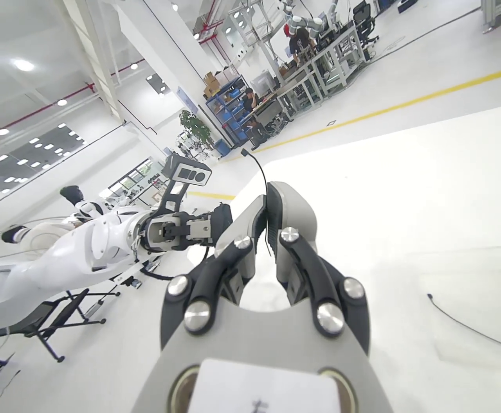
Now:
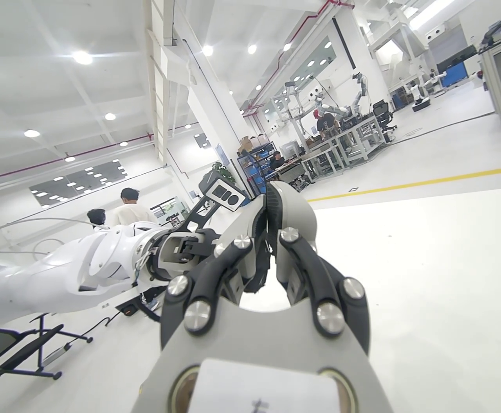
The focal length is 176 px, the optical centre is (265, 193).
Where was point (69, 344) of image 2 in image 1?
[101, 300]
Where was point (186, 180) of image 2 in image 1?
[156, 137]
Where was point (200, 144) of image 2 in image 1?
[158, 89]
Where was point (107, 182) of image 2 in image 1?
[65, 153]
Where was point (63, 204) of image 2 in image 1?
[25, 186]
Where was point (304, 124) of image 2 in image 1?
[275, 46]
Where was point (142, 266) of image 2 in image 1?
[137, 247]
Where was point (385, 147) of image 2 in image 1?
[364, 67]
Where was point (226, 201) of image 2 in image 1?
[193, 179]
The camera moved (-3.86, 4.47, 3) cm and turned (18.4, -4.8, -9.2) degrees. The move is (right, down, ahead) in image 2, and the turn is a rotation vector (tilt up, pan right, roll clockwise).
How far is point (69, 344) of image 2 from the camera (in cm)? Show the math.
In image 1: (101, 300)
Lens distortion: small
With the camera's turn undone = (101, 300) rotated by (-18.4, 4.8, 9.2) degrees = (67, 348)
Parallax in y = 348 - 344 = 4 px, too small to triangulate
Depth ≈ 258.9 cm
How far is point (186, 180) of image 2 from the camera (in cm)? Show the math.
In image 1: (156, 137)
Lens distortion: small
With the camera's turn undone = (156, 137) rotated by (-18.4, 4.8, 9.2) degrees = (186, 182)
Parallax in y = 182 - 180 = 2 px, too small to triangulate
Depth ≈ 707.2 cm
